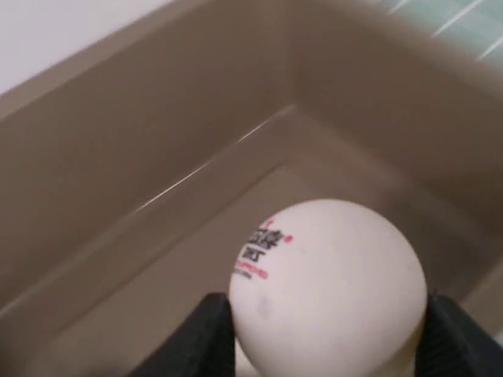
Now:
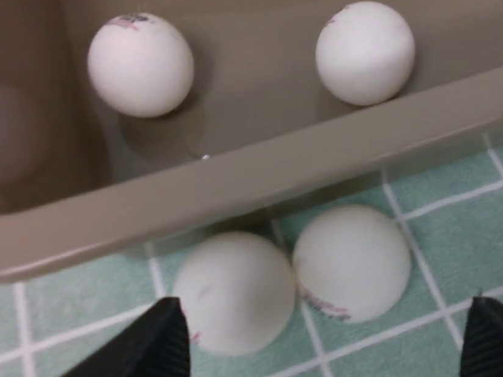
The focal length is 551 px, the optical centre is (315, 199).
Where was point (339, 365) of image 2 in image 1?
out of view
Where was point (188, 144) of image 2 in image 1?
out of view
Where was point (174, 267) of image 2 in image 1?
out of view
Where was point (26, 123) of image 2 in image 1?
out of view
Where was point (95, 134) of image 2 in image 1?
out of view
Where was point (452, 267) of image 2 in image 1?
out of view
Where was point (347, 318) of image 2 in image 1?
out of view
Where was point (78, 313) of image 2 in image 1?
out of view
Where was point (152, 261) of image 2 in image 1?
out of view
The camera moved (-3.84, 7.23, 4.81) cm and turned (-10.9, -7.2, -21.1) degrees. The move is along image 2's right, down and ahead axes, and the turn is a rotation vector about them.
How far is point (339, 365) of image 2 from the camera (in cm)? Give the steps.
Match in image 1: out of view, so can't triangulate
Depth by eye ~ 19.5 cm
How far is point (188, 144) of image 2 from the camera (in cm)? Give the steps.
Match in image 1: out of view, so can't triangulate
Depth by eye ~ 23.1 cm
